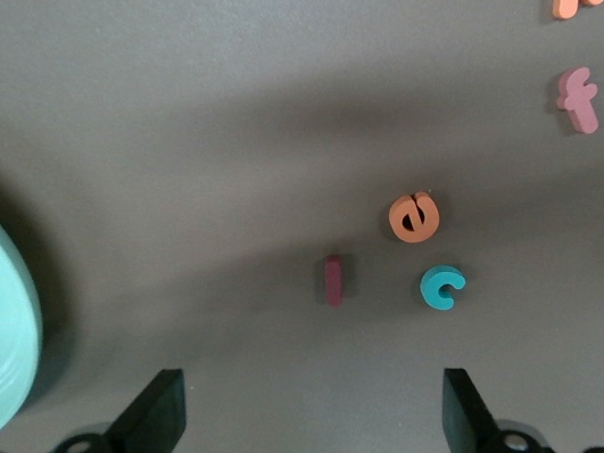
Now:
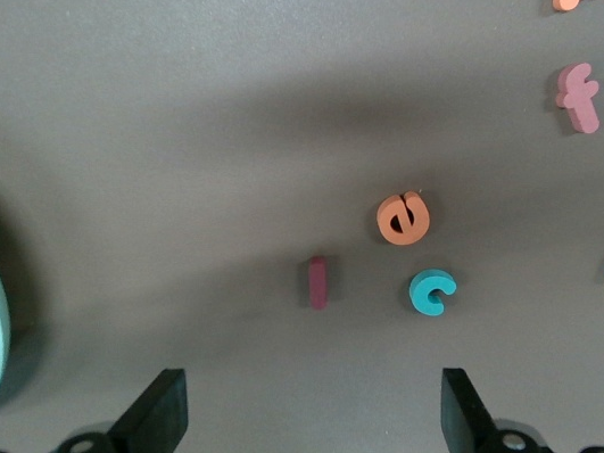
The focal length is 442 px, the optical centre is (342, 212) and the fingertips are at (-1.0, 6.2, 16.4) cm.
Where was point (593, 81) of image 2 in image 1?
[591, 84]
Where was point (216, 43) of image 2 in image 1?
[237, 55]
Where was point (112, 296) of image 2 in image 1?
[136, 295]
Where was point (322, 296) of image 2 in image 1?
[337, 293]
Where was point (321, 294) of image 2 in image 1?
[336, 291]
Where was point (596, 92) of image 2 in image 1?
[595, 95]
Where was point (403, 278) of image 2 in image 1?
[414, 274]
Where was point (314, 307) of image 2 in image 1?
[330, 304]
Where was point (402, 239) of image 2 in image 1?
[413, 237]
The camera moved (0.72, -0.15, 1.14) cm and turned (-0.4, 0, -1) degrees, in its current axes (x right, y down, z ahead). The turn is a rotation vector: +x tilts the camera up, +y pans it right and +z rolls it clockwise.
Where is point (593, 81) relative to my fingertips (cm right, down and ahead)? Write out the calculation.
In image 1: (591, 84)
Lens distortion: small
Without the rotation = (591, 84) rotated by (0.4, 0, 1) degrees = (594, 85)
Disparity in y = 85 - 81 = 4 px, too small to triangulate
Depth: about 19.9 cm
Right of the camera = (x - centre x) * depth / focal length = (593 - 342) * 19.9 / 442 = 11.3 cm
Down from the camera = (y - centre y) * depth / focal length = (81 - 212) * 19.9 / 442 = -5.9 cm
Offset = (right, down, depth) - fingertips = (11.3, -5.9, 19.9) - (-1.0, 6.2, 16.4) = (12.3, -12.1, 3.5) cm
Would closing now pinch that exact spot? no
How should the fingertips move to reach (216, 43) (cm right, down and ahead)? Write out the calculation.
In image 1: (237, 55)
Lens distortion: small
Without the rotation = (237, 55) rotated by (0.4, 0, 1) degrees = (240, 50)
Disparity in x = 240 - 216 = 24 px
Pixels from centre = 240 - 342 = -102 px
Depth = (focal length * move right - pixels from centre * move ahead) / disparity = (442 * 0.72 - (-102) * 1.14) / 24 = (318.24 - (-116.28)) / 24 = 434.52 / 24 = 18.1 cm
Right of the camera = (x - centre x) * depth / focal length = (216 - 342) * 18.1 / 442 = -5.2 cm
Down from the camera = (y - centre y) * depth / focal length = (43 - 212) * 18.1 / 442 = -6.9 cm
Offset = (right, down, depth) - fingertips = (-5.2, -6.9, 18.1) - (-1.0, 6.2, 16.4) = (-4.2, -13.1, 1.7) cm
Would closing now pinch that exact spot? no
